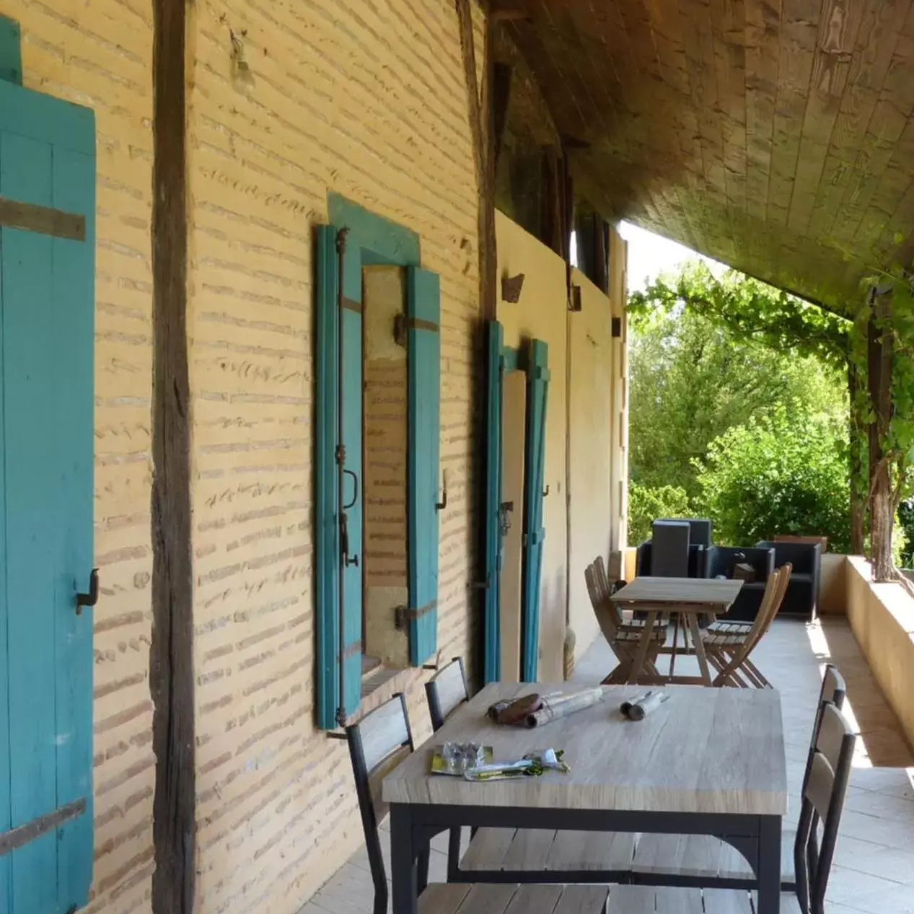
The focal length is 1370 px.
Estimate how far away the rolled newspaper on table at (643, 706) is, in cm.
330.1
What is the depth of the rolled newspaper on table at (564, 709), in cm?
333.6
